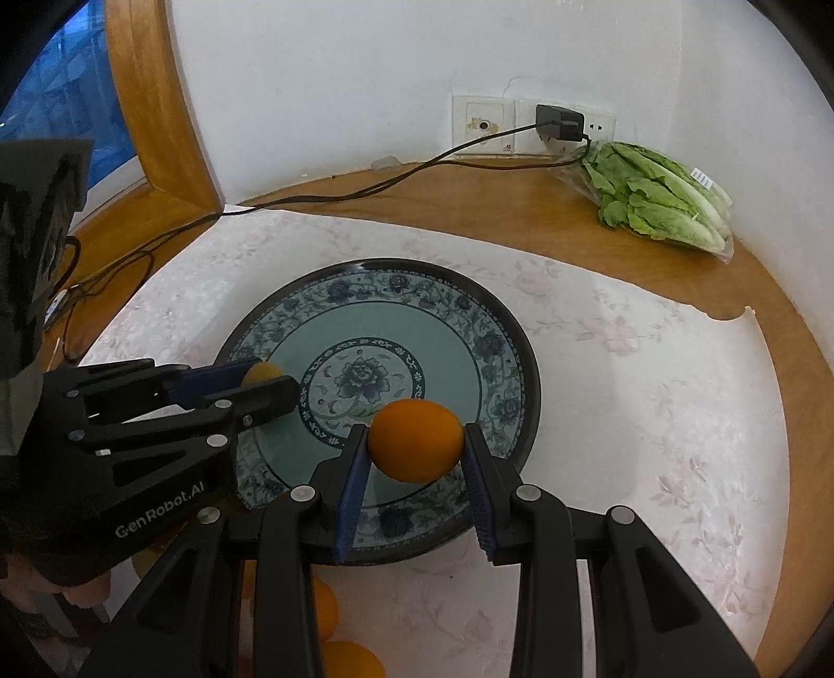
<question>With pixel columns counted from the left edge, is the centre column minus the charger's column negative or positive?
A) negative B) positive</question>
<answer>A)</answer>
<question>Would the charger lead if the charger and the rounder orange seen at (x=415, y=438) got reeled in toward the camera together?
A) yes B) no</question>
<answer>B)</answer>
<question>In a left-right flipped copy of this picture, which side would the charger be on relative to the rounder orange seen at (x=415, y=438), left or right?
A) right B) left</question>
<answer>B)</answer>
